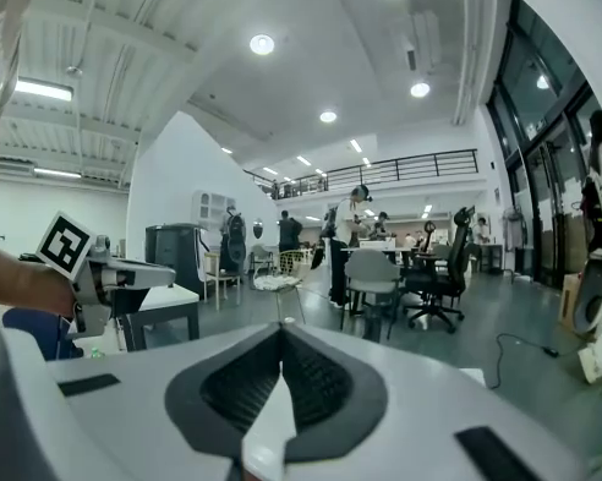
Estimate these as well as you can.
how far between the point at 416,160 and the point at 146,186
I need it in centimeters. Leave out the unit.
683.5
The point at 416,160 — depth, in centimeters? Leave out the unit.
511.0
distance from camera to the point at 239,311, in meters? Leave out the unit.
2.020
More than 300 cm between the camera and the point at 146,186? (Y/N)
N
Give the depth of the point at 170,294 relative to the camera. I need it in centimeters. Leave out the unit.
97.8
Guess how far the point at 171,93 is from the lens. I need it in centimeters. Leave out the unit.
128.3
